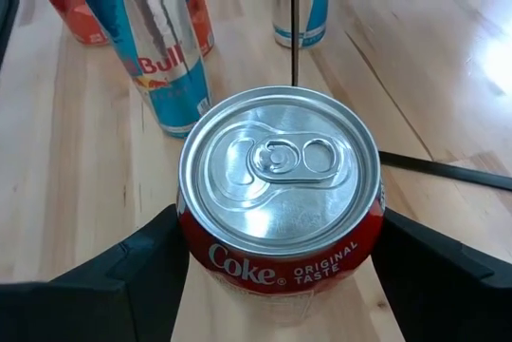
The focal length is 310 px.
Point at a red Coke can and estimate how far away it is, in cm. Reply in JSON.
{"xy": [280, 205], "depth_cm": 7.9}
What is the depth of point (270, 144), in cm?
8.7
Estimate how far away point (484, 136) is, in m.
0.23
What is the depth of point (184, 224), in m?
0.09
